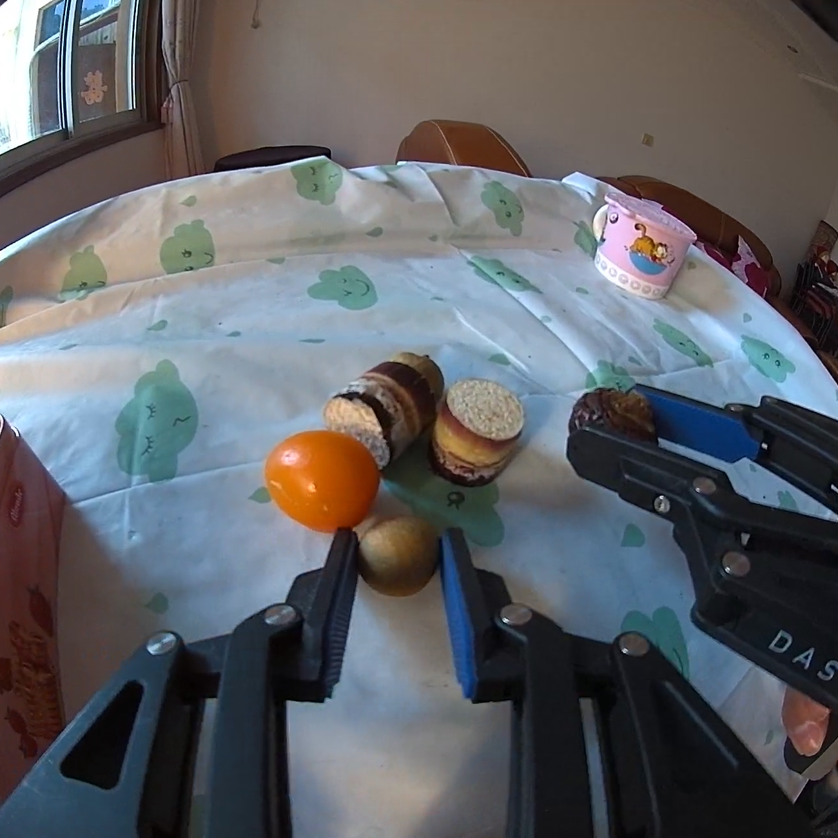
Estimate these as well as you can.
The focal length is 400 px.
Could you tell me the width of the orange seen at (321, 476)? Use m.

I'd estimate 0.037 m.

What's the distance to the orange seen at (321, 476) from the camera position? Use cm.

I'd estimate 11.8 cm.

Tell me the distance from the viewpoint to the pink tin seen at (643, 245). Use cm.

Around 28.0 cm.

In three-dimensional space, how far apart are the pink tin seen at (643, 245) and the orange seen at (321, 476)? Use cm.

35.4 cm or so.

